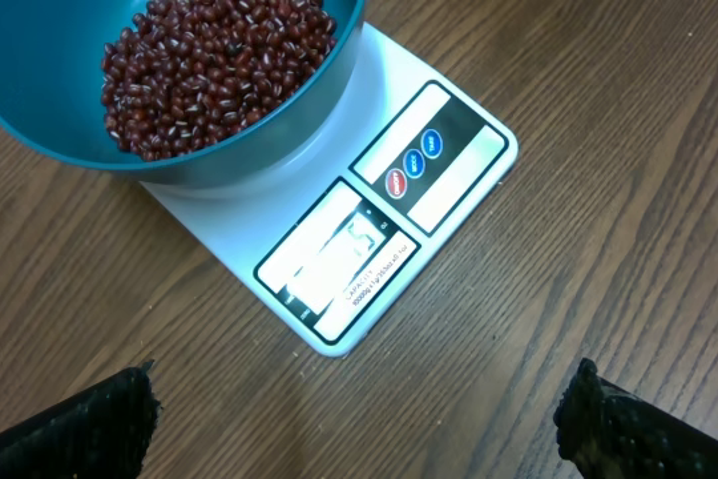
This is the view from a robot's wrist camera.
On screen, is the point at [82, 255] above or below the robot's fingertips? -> The point at [82, 255] appears above the robot's fingertips in the photo.
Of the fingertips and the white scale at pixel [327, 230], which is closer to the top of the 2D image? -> The white scale at pixel [327, 230] is nearer the top of the 2D image than the fingertips.
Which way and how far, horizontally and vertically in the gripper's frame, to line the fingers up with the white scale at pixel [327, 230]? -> You'd move 0.7 inches to the left and 0.8 inches down.
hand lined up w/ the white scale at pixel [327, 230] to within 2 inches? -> yep
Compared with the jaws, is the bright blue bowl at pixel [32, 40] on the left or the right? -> left
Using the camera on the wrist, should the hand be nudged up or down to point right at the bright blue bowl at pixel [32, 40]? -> Go up.
